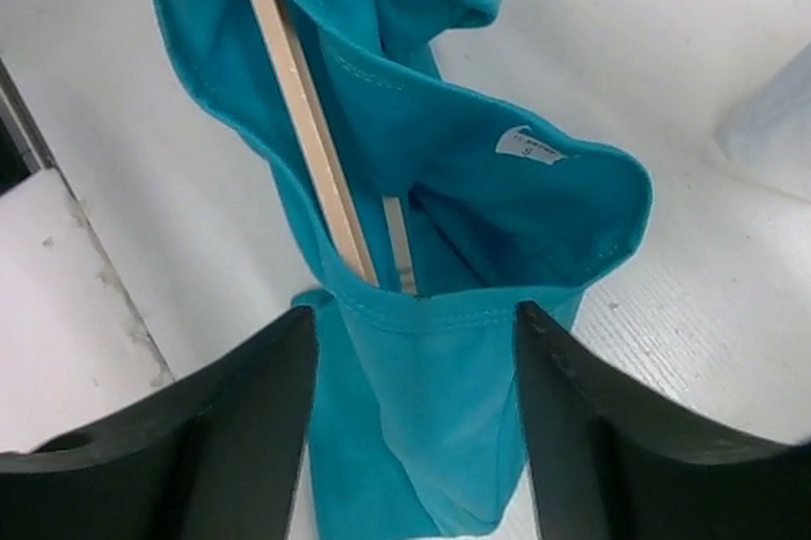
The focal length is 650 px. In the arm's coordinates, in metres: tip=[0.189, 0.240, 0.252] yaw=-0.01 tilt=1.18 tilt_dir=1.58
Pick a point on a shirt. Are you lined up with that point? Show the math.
Shirt: at (451, 245)
Spot straight below the gripper: (454, 389)
Error right in the image ~ 0.001 m
Error up in the image ~ 0.072 m
Image right, in the arm's axes = (cos(yaw), sin(yaw)) = (cos(-0.01), sin(-0.01)) = (1.000, -0.010)
Image up, in the arm's axes = (-sin(yaw), cos(yaw)) = (0.010, 1.000)
Move = error right * image right + error up * image up = 0.001 * (1.000, -0.010) + 0.072 * (0.010, 1.000) = (0.002, 0.072) m
Goal = tip + move = (0.189, 0.240) + (0.002, 0.072) = (0.191, 0.312) m
Distance to move = sqrt(0.002**2 + 0.072**2) = 0.072 m
Lined up (within 0.02 m)? 0.072 >= 0.02, so no
